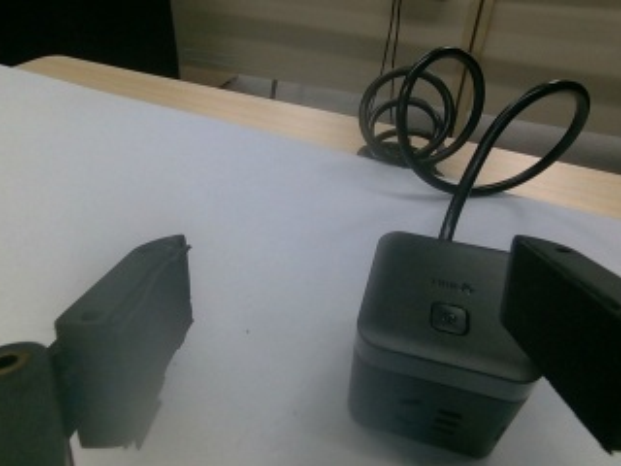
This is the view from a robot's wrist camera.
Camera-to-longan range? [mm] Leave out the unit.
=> not in frame
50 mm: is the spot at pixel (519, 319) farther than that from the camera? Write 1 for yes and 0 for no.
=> 1
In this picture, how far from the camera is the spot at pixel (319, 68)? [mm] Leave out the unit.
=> 1464
